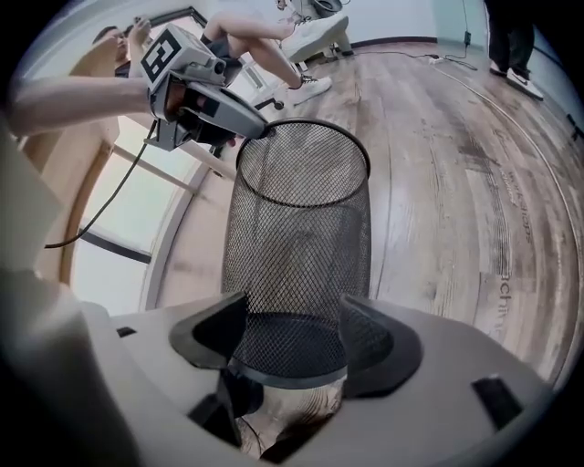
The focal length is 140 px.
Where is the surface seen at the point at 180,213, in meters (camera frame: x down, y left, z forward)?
(-0.132, 0.841, 0.864)

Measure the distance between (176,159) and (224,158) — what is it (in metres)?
0.596

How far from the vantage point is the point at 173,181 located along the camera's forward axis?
0.737 m

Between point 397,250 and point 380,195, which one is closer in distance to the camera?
point 397,250

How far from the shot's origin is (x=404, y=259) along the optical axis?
8.20 inches

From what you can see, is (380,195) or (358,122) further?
(358,122)

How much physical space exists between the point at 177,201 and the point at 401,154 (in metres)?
1.333

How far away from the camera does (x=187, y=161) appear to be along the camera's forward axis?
1054 mm

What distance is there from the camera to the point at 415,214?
220 mm

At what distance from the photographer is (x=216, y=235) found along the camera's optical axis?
1.801ft

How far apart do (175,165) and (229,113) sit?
4.715 ft

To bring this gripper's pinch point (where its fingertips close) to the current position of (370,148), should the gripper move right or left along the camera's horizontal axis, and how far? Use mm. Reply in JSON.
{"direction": "right", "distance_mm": 225}

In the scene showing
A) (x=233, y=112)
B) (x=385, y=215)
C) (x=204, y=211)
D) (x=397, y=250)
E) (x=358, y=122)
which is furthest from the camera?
(x=204, y=211)

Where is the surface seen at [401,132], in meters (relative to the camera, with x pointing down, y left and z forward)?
(-0.288, -0.319, 0.286)

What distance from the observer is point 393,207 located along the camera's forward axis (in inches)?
9.74

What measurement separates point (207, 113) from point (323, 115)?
599 millimetres

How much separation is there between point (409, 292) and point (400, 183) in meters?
0.227

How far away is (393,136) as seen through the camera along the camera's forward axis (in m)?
0.296

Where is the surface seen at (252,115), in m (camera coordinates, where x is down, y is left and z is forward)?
(-0.116, 0.040, 0.111)

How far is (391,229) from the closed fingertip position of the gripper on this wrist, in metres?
0.247

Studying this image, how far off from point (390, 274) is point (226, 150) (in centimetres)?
120.9

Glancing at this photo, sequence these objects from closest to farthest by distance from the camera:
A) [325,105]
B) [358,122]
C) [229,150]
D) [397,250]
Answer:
[397,250], [358,122], [325,105], [229,150]

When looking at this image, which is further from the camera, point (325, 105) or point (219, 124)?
point (325, 105)

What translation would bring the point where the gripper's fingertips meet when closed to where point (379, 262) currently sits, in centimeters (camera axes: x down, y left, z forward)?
(0.5, -16.9, 12.4)

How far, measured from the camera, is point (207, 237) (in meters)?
0.588

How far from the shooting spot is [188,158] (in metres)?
1.039
